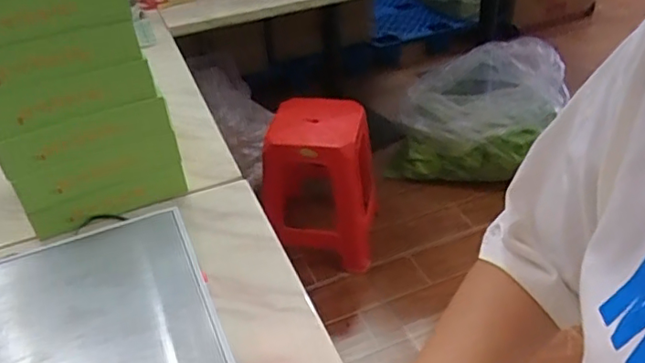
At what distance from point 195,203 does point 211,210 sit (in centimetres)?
3.1

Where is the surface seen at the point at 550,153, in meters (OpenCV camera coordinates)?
(0.151, -0.018, 0.379)

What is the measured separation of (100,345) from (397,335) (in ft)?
3.74

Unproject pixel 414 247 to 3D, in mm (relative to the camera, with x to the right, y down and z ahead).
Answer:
(303, 219, 1899)

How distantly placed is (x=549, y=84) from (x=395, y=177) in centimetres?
65.3

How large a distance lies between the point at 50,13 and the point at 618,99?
0.73 metres

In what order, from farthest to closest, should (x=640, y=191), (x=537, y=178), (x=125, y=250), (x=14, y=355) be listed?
(x=125, y=250)
(x=14, y=355)
(x=537, y=178)
(x=640, y=191)

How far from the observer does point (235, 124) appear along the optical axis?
79.85 inches

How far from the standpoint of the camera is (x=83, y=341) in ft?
2.06

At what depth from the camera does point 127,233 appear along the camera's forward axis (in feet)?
2.47

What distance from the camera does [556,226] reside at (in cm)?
38.2

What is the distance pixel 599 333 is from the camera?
28.3 centimetres

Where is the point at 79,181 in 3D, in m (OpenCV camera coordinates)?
(-0.392, -0.001, 0.924)

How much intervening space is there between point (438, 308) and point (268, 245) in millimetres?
934

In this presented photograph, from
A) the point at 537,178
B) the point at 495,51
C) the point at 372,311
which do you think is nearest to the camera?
the point at 537,178

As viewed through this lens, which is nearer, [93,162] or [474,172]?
[93,162]

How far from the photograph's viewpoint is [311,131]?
164.8 cm

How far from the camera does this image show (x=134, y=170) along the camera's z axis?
3.140 feet

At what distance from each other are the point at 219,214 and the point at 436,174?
1327 mm

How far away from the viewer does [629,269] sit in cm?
28.2

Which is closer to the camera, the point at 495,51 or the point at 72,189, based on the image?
the point at 72,189

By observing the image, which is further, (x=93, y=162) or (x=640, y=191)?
(x=93, y=162)

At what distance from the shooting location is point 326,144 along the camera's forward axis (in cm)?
164.7
